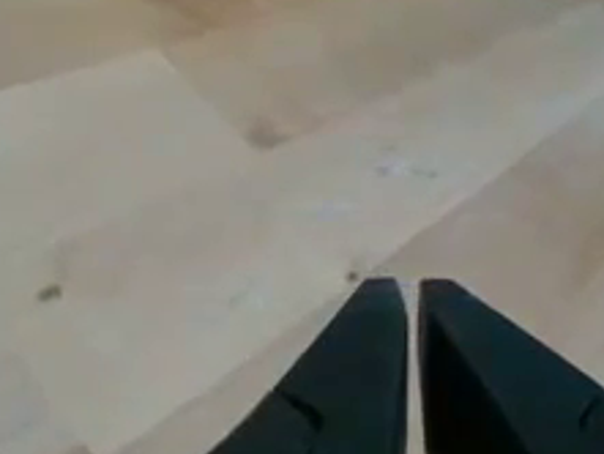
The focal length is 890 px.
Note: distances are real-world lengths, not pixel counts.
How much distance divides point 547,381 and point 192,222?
153 mm

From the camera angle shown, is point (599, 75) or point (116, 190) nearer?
point (116, 190)

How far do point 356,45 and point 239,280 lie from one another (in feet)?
0.423

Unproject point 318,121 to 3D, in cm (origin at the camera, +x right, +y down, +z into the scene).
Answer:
(0.5, -3.3, 27.4)

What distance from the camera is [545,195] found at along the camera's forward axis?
0.311 m

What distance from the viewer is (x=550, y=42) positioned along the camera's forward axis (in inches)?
15.78

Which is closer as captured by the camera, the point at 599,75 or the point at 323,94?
the point at 323,94

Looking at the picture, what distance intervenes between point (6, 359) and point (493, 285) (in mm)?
144

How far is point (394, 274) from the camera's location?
9.69 inches

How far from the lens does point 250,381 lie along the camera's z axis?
0.200m

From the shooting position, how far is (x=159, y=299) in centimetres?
20.3

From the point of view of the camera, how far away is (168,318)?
20.0cm

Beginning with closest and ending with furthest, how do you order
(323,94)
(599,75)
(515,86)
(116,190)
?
(116,190), (323,94), (515,86), (599,75)

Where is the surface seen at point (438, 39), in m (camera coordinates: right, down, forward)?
(0.055, -0.075, 0.347)

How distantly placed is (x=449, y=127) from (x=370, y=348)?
23.3cm

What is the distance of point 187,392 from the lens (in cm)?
19.1

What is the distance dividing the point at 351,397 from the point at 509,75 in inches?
11.93

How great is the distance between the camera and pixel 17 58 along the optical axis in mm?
229

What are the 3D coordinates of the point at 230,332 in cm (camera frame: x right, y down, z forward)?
(-1.6, 2.4, 20.7)

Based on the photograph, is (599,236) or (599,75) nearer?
(599,236)

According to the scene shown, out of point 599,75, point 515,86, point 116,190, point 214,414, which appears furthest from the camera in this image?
point 599,75

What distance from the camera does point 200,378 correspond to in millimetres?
195

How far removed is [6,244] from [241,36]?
0.392ft
